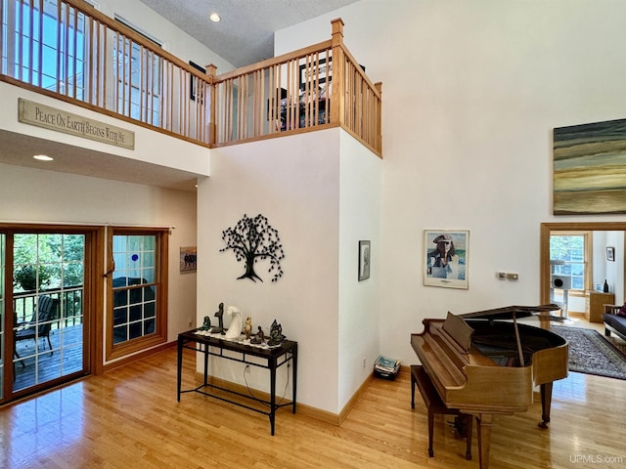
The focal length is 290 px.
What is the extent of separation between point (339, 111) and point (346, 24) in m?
2.72

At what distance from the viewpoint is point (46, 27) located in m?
3.69

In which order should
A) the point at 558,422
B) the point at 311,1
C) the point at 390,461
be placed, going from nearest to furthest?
the point at 390,461
the point at 558,422
the point at 311,1

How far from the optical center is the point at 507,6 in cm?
370

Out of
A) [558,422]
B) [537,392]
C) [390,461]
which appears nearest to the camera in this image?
[390,461]

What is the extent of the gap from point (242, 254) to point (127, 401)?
2124 millimetres

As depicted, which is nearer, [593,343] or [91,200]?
[91,200]

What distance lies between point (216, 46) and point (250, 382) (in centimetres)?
609

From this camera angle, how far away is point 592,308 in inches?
248

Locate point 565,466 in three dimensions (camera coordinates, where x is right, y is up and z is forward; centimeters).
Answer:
(209, -192, 244)

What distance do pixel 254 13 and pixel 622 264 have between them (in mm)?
8263

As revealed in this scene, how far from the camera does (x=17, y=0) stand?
7.77ft

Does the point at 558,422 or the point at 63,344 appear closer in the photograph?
the point at 558,422

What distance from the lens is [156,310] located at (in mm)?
4961

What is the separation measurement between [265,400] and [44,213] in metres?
3.46

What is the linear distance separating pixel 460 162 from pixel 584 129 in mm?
1274

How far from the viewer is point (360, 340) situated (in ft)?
11.9

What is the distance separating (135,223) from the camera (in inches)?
177

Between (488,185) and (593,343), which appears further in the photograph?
(593,343)

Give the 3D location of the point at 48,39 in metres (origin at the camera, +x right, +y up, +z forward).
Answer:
(-3.33, 2.46, 3.71)

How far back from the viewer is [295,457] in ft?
8.39

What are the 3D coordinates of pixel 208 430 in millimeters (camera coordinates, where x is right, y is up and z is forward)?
(-1029, -1937, 2912)

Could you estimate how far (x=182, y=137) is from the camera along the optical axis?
11.5ft
